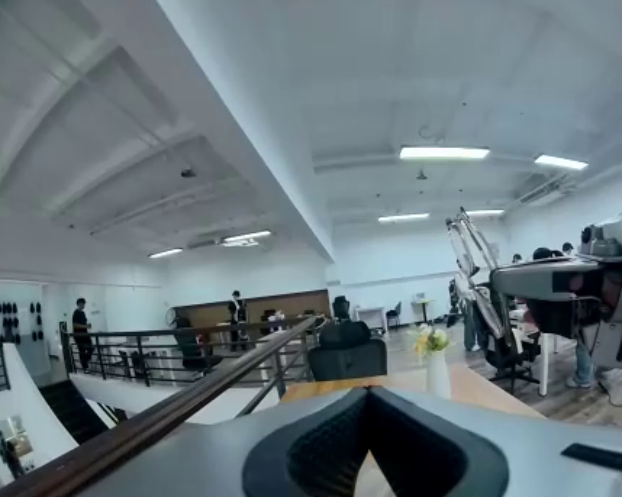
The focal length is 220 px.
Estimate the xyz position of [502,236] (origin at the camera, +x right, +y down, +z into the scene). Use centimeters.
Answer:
(542.7, -54.0, 486.5)

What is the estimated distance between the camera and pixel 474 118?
267.4cm

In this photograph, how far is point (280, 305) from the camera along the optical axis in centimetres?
577.2

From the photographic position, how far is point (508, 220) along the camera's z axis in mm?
4801

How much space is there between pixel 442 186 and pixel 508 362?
4493mm

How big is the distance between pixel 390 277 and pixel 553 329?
550.9 centimetres

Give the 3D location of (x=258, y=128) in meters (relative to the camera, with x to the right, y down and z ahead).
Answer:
(-0.366, -0.803, 1.433)

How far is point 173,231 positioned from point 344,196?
182.00 inches

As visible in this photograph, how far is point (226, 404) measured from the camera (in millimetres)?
2412

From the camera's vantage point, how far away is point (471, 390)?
0.655m

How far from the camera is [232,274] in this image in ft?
20.101

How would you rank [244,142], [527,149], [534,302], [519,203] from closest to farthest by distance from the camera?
[534,302] → [244,142] → [527,149] → [519,203]

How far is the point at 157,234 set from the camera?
5759mm

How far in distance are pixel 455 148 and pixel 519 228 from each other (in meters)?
4.524

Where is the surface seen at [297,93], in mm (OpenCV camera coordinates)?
(-232, -1949, 2575)

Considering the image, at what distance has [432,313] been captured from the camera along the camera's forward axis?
4.960 meters

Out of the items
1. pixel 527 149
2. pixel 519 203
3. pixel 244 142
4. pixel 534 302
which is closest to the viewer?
pixel 534 302

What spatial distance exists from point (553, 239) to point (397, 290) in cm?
456.6

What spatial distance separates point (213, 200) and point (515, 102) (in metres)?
5.673

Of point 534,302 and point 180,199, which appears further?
point 180,199

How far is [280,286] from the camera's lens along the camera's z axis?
583.5 cm

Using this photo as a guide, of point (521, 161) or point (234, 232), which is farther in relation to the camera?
point (234, 232)

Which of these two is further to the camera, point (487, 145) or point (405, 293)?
point (405, 293)
